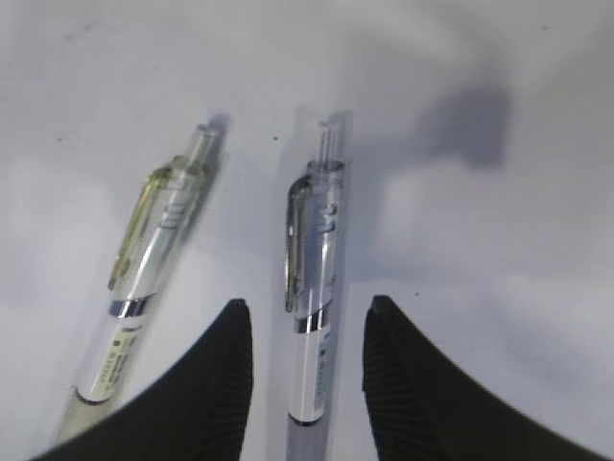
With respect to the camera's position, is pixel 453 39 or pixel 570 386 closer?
pixel 453 39

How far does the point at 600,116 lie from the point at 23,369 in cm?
19.9

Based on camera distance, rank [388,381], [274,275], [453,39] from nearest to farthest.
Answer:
[388,381]
[453,39]
[274,275]

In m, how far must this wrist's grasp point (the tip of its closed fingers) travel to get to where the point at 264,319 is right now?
0.037

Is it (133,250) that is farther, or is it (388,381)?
(133,250)

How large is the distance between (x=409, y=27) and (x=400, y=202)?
1.92 inches

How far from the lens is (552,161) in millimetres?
137

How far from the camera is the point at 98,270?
0.493 ft

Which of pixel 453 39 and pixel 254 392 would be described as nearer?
pixel 453 39

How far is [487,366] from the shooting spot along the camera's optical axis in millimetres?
158

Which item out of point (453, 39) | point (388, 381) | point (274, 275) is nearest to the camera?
point (388, 381)

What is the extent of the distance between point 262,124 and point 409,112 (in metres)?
0.042

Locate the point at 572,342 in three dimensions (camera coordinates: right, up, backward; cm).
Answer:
(8.6, -4.2, -15.5)

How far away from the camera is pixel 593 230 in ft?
0.469

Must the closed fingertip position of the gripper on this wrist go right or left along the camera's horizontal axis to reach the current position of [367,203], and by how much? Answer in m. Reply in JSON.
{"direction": "right", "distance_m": 0.019}

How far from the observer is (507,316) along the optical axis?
15.2 centimetres

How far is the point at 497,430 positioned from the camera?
0.065 meters

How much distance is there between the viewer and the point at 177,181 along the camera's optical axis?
0.435 ft

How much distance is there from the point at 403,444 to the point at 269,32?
4.09 inches

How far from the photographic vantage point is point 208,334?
9.7 cm

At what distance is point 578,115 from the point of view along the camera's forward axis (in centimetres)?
13.3

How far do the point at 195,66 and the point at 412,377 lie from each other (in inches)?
3.87

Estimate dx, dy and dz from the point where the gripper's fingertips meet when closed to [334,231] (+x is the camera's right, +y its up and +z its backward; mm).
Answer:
(9, 20, -16)

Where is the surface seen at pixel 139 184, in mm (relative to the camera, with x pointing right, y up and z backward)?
(-51, 8, -142)

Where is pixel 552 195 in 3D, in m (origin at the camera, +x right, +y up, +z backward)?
(0.072, 0.005, -0.140)

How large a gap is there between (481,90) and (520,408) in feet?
0.355

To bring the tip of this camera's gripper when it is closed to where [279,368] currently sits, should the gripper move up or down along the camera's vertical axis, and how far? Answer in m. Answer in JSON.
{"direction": "down", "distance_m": 0.027}
